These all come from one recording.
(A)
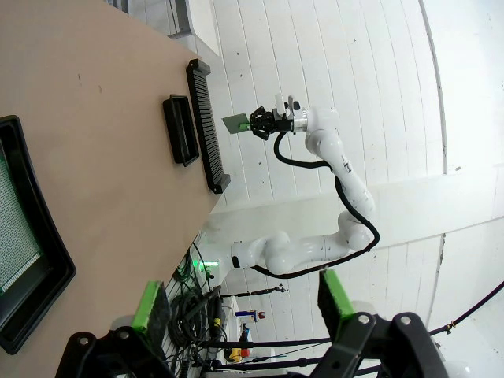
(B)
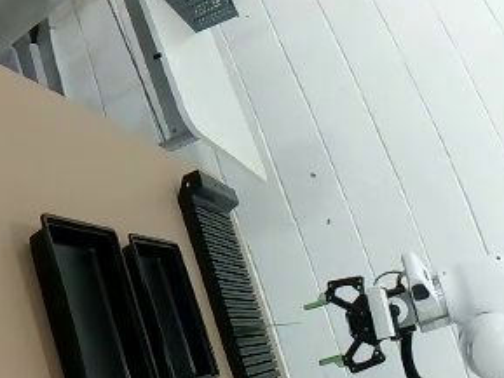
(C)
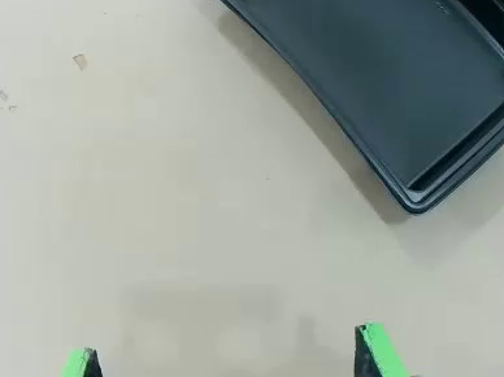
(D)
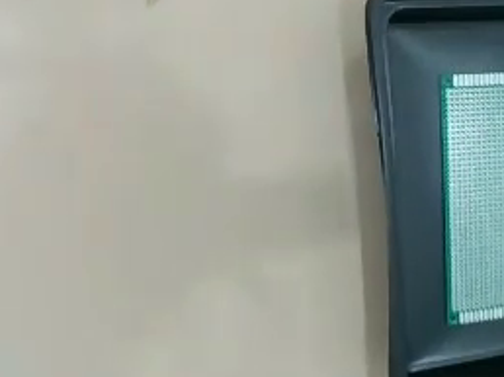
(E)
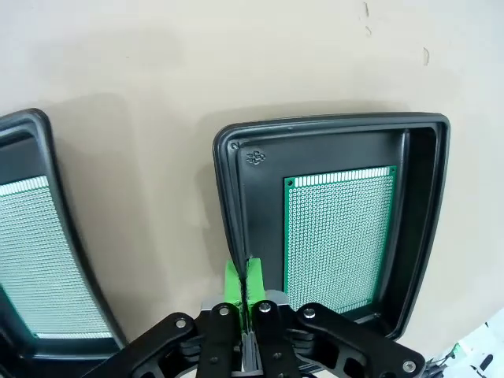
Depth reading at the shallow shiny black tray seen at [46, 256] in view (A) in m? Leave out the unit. 0.26
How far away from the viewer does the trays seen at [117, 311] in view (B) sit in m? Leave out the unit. 0.64
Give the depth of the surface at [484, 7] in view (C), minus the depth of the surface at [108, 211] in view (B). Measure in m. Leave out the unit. -0.49
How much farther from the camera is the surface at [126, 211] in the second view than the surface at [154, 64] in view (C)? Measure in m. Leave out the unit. 0.52
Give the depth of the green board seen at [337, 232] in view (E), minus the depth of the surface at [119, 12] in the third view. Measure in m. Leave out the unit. -0.12
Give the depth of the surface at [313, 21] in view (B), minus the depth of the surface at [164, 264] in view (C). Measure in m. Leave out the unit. 2.02
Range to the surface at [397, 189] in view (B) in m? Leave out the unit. 2.05
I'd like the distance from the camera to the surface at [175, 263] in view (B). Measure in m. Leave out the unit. 0.80
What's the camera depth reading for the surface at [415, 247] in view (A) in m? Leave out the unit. 2.17
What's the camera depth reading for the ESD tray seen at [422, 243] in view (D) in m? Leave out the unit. 0.31
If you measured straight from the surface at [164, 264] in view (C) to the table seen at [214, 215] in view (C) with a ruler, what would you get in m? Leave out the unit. 0.04
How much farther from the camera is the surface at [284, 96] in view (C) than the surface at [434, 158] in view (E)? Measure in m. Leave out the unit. 0.13
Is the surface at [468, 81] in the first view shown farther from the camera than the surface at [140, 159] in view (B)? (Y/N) Y
